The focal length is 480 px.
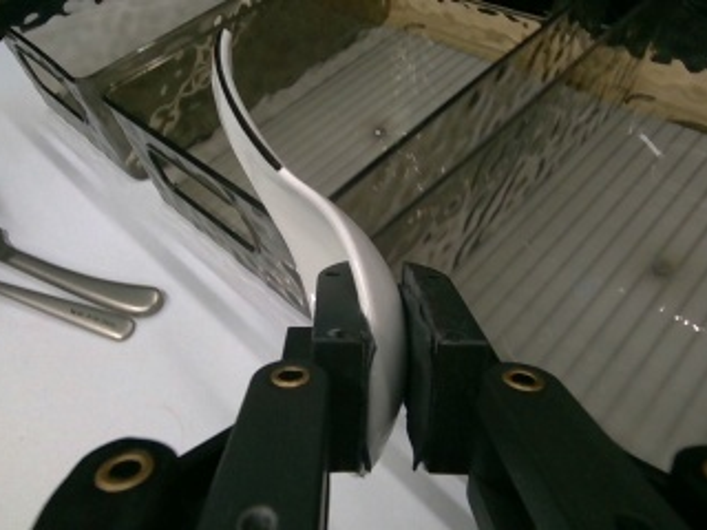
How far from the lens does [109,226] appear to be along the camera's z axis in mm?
291

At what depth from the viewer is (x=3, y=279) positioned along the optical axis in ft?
0.895

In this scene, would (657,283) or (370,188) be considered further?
(657,283)

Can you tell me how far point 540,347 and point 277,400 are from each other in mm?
181

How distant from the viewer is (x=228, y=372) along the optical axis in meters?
0.224

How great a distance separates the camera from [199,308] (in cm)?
24.7

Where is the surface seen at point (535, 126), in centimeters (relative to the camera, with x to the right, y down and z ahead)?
(8.3, -6.3, 22.2)

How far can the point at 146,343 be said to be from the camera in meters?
0.238

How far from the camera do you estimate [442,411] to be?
0.241 ft

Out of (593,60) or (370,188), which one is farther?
(593,60)

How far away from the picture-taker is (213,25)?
0.931 feet

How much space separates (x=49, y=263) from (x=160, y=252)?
6.6cm

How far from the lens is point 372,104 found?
33.7 cm

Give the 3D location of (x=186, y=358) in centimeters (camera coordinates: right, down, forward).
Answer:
(-8.1, 4.6, 23.0)

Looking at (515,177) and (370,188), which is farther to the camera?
(515,177)

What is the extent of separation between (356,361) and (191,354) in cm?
18.0

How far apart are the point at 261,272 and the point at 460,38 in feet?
0.825

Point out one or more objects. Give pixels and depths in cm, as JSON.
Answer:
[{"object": "white spoon", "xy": [305, 210], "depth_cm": 10.7}]
